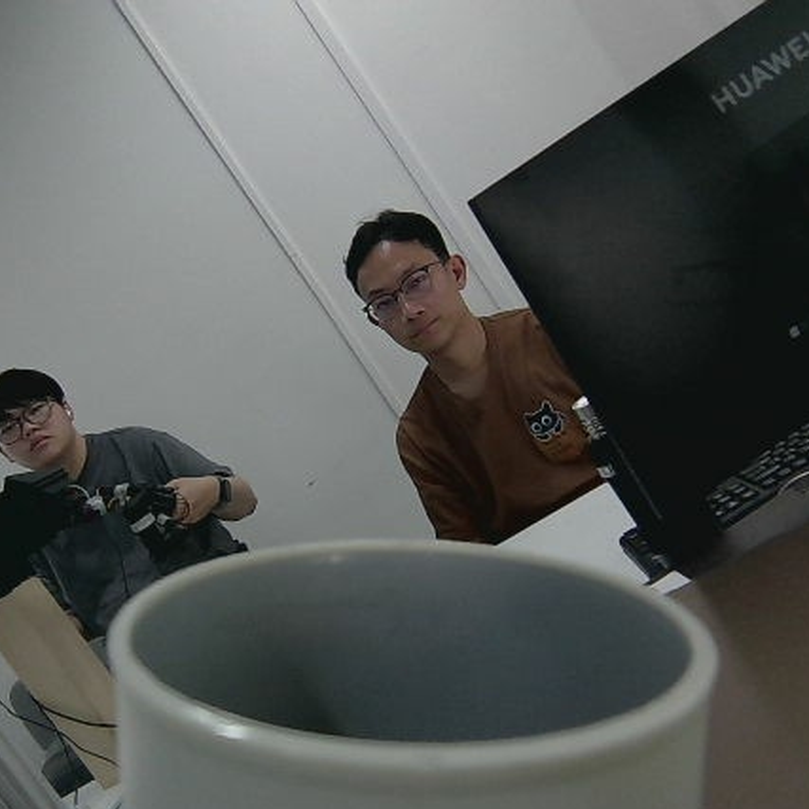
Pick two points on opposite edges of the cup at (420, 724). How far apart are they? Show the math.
Physical size ≈ 7.1 cm
Endpoints: (120, 724), (705, 724)
Apparent size = 705 − 120 = 585 px
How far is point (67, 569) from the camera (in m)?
2.008
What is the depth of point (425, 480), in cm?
168.2
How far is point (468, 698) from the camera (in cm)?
15.5
